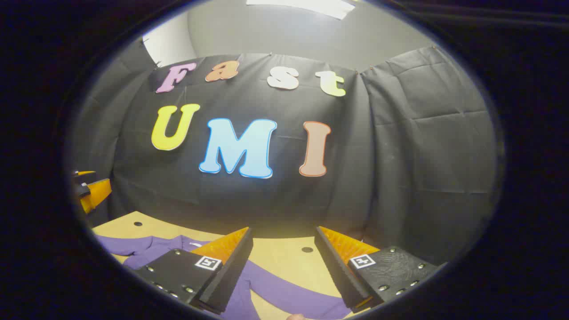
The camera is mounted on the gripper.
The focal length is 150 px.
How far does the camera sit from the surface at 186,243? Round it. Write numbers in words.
thirty-nine centimetres
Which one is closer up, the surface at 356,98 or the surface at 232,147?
the surface at 232,147
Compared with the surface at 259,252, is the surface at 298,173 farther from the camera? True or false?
true
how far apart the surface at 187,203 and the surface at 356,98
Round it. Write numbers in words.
one hundred sixteen centimetres
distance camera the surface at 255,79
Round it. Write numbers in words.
sixty-nine centimetres
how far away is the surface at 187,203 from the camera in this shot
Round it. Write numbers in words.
fifty-five centimetres
